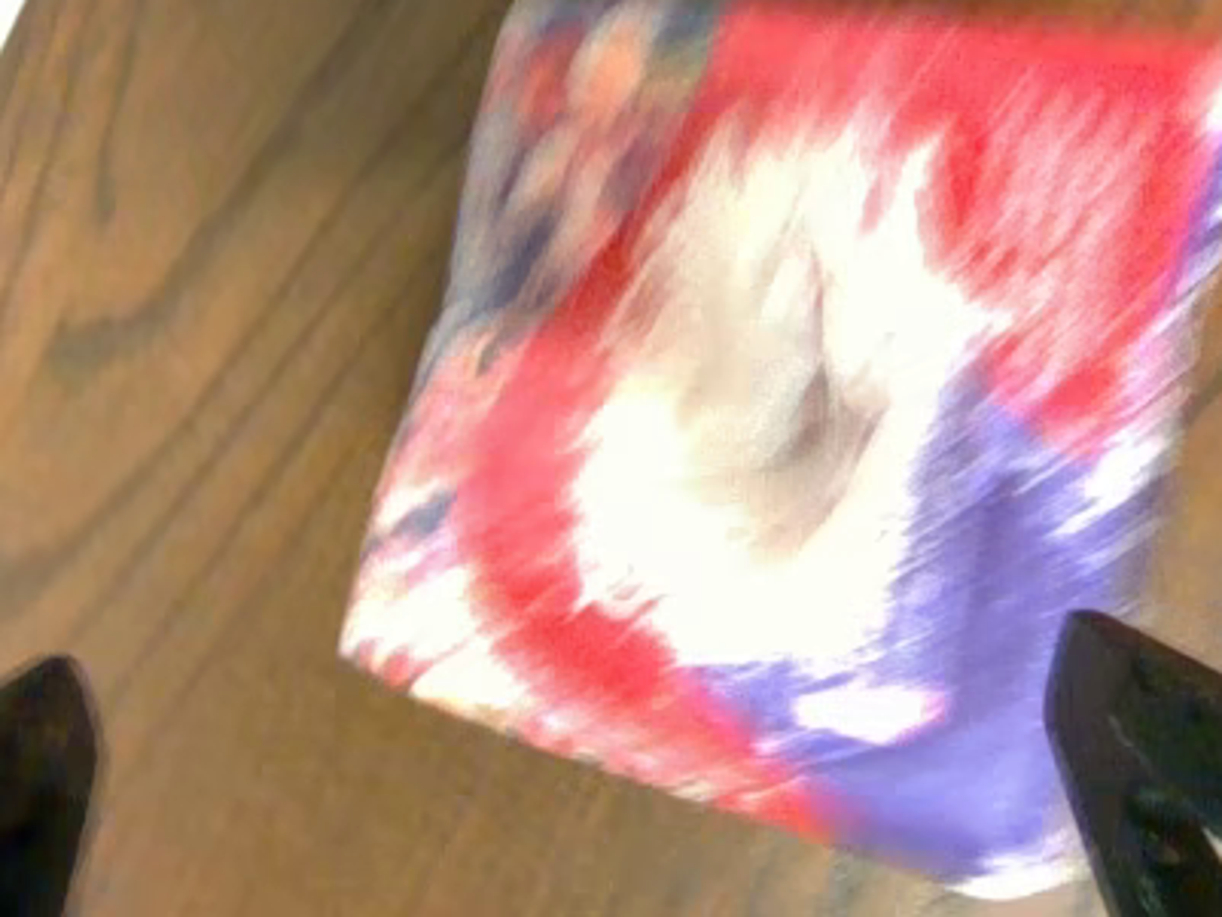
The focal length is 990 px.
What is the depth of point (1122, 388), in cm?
13.8
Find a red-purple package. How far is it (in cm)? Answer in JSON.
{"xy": [775, 479], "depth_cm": 15.4}
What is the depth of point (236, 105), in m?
0.25
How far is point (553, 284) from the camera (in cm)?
17.0
